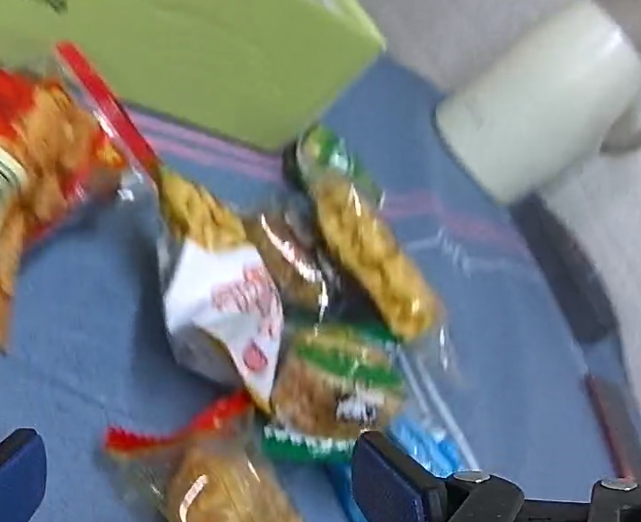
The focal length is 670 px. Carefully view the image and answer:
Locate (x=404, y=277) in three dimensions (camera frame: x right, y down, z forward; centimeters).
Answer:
(3.6, 0.7, 28.8)

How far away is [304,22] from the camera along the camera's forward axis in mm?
299

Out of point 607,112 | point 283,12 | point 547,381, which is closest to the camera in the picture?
point 283,12

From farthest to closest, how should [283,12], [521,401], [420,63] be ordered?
1. [420,63]
2. [521,401]
3. [283,12]

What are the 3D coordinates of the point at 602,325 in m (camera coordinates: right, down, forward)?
(0.279, 0.059, 0.616)

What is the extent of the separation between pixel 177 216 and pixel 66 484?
9.3 cm

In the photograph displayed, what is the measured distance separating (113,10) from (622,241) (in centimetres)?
57.5

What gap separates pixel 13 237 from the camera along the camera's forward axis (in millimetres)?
168

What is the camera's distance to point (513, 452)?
15.01 inches

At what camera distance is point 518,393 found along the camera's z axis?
43.3 centimetres

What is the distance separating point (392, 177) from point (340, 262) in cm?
21.0

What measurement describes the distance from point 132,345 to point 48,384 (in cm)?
4.0

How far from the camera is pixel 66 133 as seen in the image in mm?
187

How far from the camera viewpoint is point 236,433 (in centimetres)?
20.4

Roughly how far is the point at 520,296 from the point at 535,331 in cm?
3.6

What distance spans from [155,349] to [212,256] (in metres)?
0.041

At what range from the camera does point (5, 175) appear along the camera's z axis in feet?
0.517

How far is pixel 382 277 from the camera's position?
0.286m

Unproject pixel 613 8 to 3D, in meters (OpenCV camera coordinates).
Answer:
(0.288, -0.238, 0.567)

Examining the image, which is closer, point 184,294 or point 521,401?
point 184,294

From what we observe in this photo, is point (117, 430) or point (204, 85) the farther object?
point (204, 85)

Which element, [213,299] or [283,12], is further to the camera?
[283,12]

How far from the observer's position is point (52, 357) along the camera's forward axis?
19.2cm
